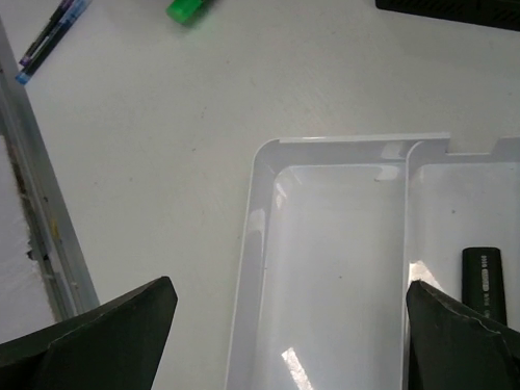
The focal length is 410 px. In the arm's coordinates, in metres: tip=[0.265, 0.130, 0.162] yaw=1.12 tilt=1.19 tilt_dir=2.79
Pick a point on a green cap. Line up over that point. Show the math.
Green cap: at (183, 7)
Where the gripper would land: (349, 327)
Error right in the picture ≈ -0.140 m
Error up in the picture ≈ 0.288 m
Picture right, in the arm's axes = (cos(yaw), sin(yaw)) = (cos(1.12), sin(1.12)) = (0.436, 0.900)
Picture up, in the arm's axes = (-sin(yaw), cos(yaw)) = (-0.900, 0.436)
Move = error right × picture right + error up × picture up = -0.140 × (0.436, 0.900) + 0.288 × (-0.900, 0.436) = (-0.320, 0.000) m
Goal = tip + move = (0.265, 0.130) + (-0.320, 0.000) = (-0.055, 0.130) m
Length of the move = √((-0.320)² + 0.000²) = 0.320 m
Lined up before moving (within 0.02 m)? 0.320 ≥ 0.02, so no
